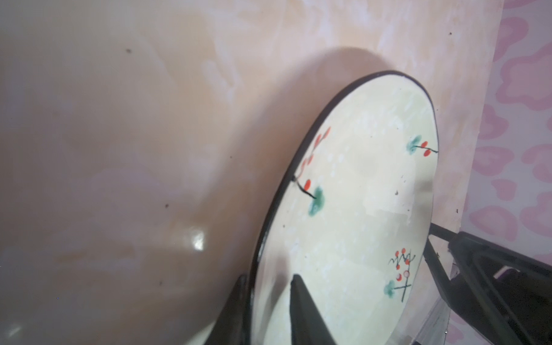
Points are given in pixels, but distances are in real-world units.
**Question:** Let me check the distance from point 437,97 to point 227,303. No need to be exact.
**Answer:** Point 437,97 and point 227,303 sit about 10 inches from each other.

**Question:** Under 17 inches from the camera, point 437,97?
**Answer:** yes

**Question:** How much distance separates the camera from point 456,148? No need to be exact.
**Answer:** In this image, the depth of point 456,148 is roughly 11 inches.

